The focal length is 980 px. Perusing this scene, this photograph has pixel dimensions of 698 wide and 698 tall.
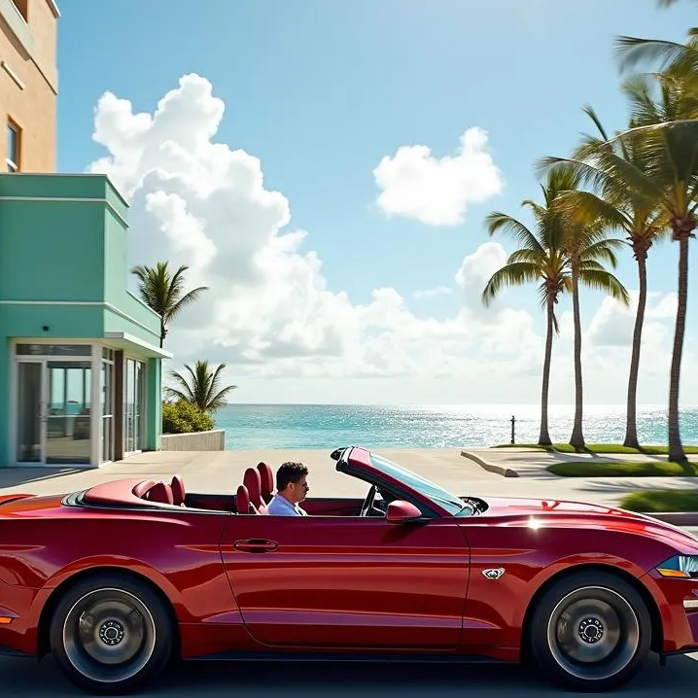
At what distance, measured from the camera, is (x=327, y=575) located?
536cm

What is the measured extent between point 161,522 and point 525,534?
2.05 meters

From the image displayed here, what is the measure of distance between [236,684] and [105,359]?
18.6m

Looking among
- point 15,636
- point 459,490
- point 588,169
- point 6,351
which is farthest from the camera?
point 588,169

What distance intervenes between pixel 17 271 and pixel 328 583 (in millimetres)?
17504

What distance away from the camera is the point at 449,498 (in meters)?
5.97

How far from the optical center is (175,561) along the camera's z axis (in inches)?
210

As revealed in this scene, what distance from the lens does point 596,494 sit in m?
17.4

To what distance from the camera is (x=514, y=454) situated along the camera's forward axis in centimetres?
3055

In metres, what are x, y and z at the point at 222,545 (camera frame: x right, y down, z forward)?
(-0.71, 1.09, 5.39)

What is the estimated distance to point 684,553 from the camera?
555 centimetres

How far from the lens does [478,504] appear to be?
6.29 metres

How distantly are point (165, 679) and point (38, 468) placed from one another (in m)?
16.5

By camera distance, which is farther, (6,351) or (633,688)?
(6,351)

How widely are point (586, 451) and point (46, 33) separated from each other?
2135 centimetres

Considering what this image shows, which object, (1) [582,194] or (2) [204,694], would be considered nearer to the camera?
(2) [204,694]

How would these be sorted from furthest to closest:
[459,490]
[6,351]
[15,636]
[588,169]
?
1. [588,169]
2. [6,351]
3. [459,490]
4. [15,636]

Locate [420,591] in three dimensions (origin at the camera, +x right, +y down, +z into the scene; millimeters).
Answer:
(390, 1329, 5345)

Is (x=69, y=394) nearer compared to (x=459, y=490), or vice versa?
(x=459, y=490)

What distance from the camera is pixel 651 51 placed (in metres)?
23.0

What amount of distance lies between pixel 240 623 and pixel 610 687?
82.0 inches

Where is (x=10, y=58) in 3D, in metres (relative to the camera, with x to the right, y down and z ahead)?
(-7.92, -6.78, 22.69)

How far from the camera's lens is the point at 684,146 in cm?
2452
